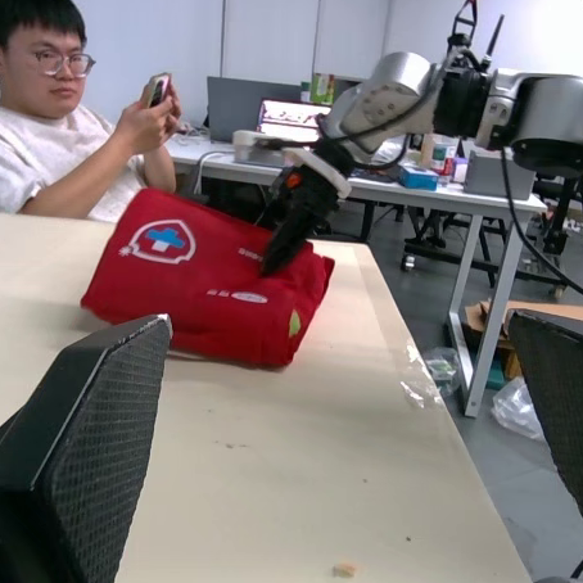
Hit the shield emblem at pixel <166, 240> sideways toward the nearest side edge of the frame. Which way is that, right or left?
left
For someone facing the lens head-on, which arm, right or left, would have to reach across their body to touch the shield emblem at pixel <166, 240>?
left
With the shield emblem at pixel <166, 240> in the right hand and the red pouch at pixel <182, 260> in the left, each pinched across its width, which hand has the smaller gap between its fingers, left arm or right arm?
right arm
